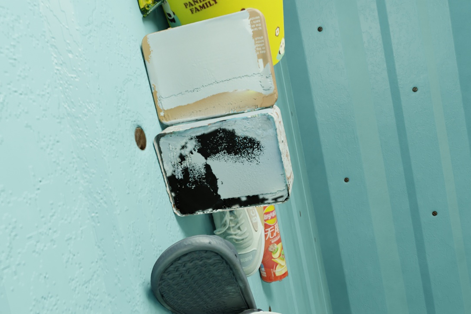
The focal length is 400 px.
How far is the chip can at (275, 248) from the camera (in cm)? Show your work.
Edge pixels: (263, 206), (278, 280)
Physical size across the line of sight ≈ 18.8 cm
Apparent size = √((278 - 263)² + (280 - 206)²) = 76 px
Distance = focal length · physical size / apparent size = 400 · 18.8 / 76 = 98.9 cm
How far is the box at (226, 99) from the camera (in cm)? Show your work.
Edge pixels: (197, 22), (231, 210)
Physical size across the line of sight ≈ 26.9 cm
Apparent size = √((231 - 197)² + (210 - 22)²) = 191 px
Distance = focal length · physical size / apparent size = 400 · 26.9 / 191 = 56.3 cm
